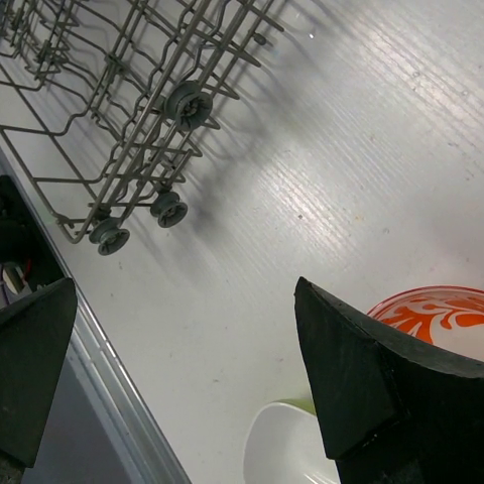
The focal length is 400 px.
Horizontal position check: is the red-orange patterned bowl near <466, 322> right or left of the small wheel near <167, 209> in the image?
Right
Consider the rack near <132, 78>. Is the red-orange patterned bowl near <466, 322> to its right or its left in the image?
Right
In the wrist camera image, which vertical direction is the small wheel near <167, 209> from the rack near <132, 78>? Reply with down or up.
Down
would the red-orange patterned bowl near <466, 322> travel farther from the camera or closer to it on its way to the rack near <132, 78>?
Farther
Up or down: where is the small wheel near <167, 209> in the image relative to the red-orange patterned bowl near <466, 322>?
Up
